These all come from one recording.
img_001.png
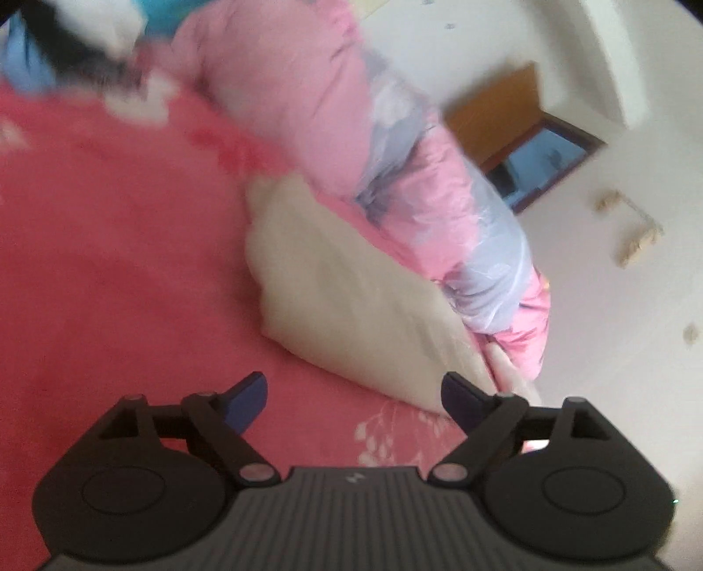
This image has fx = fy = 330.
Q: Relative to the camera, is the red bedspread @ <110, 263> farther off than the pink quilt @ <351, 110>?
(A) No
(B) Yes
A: A
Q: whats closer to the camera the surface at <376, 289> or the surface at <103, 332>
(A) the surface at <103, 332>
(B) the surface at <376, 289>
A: A
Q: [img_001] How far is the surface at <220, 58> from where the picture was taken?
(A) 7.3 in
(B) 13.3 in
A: B
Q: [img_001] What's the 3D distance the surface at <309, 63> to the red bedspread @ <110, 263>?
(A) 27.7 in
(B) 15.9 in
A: B
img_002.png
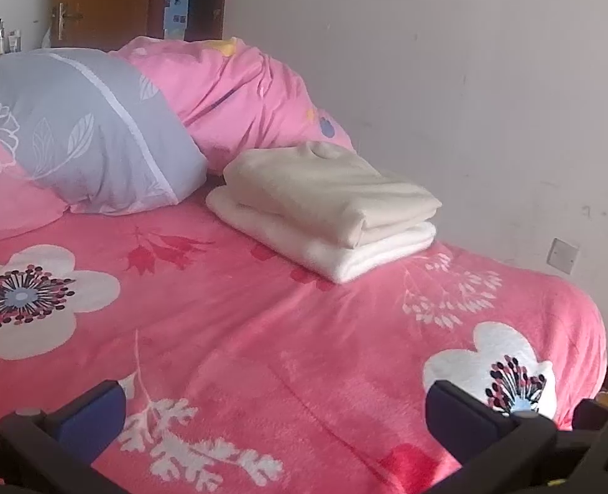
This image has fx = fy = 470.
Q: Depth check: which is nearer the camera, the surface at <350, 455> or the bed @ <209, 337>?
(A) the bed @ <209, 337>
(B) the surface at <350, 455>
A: B
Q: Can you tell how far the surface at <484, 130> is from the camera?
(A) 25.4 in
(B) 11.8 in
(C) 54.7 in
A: C
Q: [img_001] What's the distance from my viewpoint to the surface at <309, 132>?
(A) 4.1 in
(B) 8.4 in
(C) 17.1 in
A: C
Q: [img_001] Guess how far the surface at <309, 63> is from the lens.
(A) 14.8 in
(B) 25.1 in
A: A
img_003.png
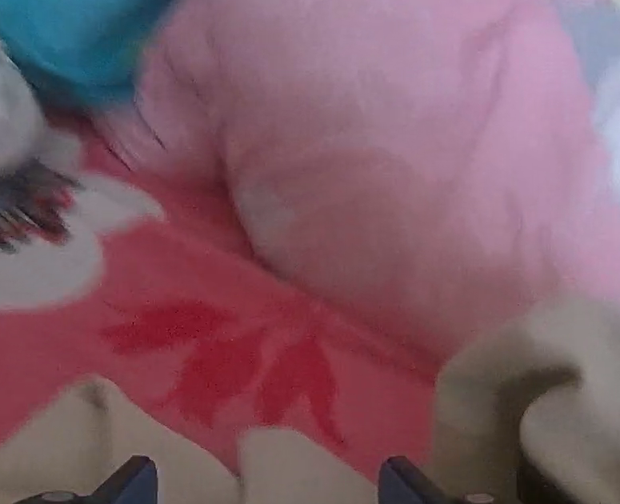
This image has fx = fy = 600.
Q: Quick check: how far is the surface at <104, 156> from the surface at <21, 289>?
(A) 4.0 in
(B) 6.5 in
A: B
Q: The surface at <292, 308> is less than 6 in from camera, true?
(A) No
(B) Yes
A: A
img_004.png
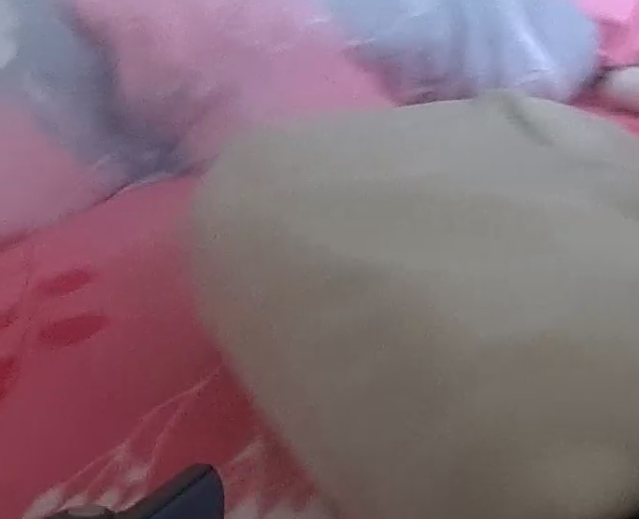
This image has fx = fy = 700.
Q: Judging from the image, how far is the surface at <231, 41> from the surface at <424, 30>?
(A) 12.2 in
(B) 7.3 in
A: B
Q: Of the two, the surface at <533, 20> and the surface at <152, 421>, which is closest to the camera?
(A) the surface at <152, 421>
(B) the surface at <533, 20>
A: A
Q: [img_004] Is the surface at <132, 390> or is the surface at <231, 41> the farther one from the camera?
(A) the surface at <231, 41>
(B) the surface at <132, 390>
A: A
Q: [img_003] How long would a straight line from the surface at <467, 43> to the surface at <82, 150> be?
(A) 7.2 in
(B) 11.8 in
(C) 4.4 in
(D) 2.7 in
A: B
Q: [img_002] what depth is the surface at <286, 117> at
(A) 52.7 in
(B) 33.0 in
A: B
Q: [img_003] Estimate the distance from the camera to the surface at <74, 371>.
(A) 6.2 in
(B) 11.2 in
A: B
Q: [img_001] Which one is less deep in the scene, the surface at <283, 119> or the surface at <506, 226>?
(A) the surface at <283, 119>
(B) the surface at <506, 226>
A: A
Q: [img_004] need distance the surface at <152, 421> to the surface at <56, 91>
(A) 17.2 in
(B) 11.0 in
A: A
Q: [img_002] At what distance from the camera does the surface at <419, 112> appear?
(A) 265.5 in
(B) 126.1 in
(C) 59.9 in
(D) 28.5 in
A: C
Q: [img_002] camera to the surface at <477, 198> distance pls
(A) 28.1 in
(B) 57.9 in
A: B
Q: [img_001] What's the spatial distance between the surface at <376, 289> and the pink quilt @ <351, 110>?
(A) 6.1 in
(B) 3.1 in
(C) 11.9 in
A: C
